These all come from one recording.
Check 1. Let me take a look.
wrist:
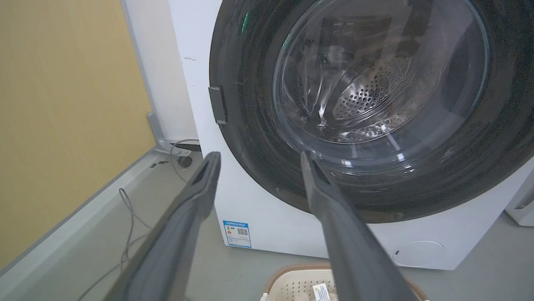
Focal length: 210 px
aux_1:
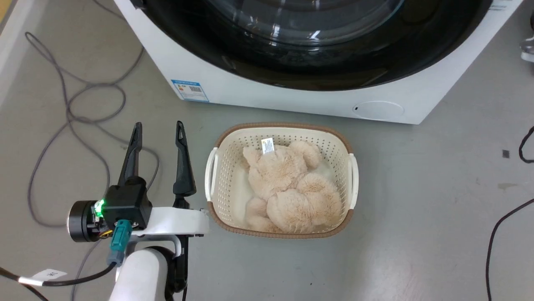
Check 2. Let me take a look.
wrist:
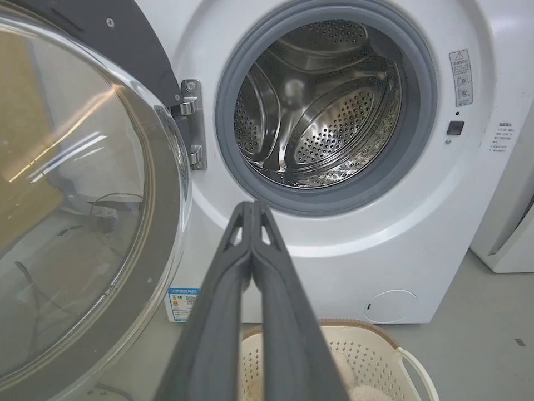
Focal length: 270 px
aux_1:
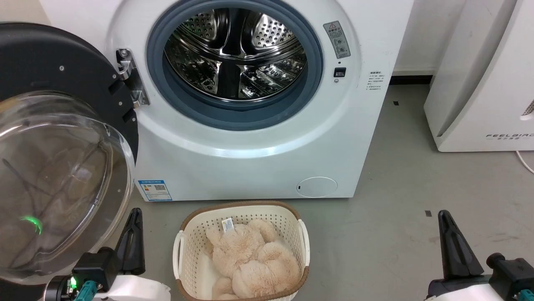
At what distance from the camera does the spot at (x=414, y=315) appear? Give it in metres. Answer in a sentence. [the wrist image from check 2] That's 0.618 metres.
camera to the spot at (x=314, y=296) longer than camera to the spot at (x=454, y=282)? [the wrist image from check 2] Nope
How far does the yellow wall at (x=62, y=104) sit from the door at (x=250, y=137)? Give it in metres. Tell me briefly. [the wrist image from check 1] Roughly 0.681 metres in a straight line.
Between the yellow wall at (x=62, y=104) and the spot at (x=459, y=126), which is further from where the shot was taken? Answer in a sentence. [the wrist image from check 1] The yellow wall at (x=62, y=104) lies farther out.
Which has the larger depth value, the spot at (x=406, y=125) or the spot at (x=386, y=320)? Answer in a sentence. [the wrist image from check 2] It's the spot at (x=386, y=320).
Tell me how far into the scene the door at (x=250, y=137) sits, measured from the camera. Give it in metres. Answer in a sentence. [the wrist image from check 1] The camera is 0.356 metres from the door at (x=250, y=137).
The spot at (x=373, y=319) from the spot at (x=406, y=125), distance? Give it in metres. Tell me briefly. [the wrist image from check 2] Roughly 0.427 metres in a straight line.
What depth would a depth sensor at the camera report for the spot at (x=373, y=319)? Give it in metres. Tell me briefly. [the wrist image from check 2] Roughly 0.619 metres.
